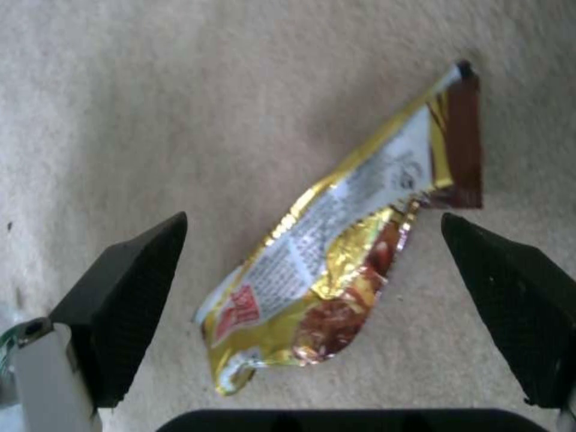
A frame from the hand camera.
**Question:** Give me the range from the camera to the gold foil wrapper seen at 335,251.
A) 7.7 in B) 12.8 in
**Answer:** A) 7.7 in

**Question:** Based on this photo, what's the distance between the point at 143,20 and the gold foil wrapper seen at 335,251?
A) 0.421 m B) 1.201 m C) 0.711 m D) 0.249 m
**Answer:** D) 0.249 m

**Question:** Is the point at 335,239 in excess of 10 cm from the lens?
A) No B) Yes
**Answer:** B) Yes

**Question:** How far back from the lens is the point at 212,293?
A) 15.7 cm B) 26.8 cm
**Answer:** B) 26.8 cm

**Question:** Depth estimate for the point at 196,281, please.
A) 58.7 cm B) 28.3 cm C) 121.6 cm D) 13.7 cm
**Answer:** B) 28.3 cm

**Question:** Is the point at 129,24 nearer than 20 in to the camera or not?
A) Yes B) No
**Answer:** A) Yes

